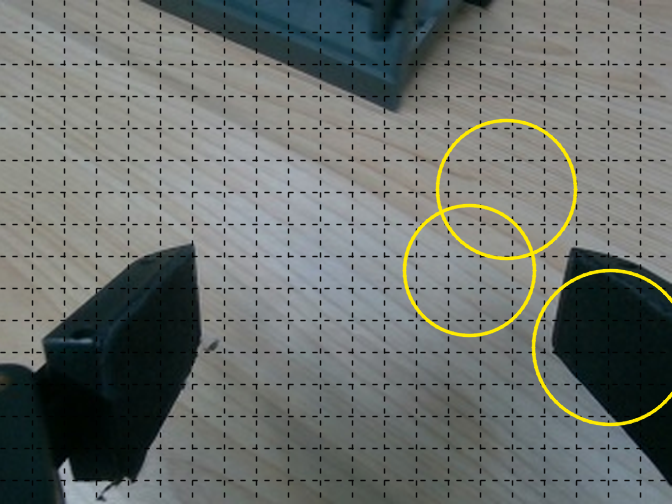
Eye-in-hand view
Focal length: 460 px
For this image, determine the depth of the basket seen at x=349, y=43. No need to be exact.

approx. 0.18 metres

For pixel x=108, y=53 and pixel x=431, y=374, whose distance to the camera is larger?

pixel x=108, y=53

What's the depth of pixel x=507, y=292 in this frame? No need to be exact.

approx. 0.14 metres

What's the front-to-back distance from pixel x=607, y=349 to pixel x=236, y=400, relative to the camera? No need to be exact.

approx. 0.04 metres

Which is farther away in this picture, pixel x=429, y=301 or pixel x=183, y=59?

pixel x=183, y=59

